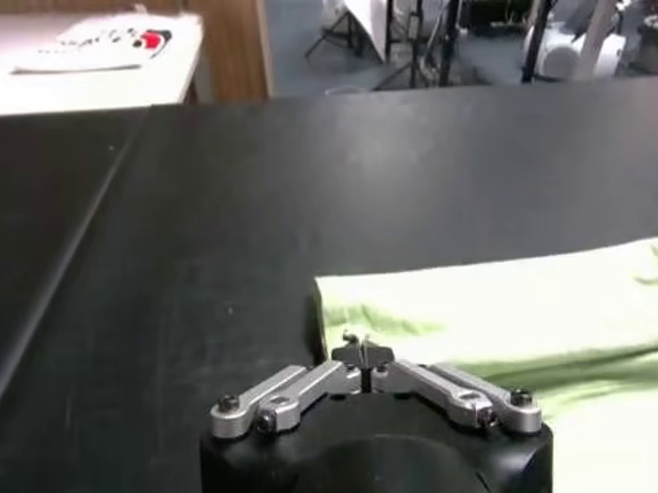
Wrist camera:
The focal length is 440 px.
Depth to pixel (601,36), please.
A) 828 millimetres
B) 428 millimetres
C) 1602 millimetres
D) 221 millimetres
C

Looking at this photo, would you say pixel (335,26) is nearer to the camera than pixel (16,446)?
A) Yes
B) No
B

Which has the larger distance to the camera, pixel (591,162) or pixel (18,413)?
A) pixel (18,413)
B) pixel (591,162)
B

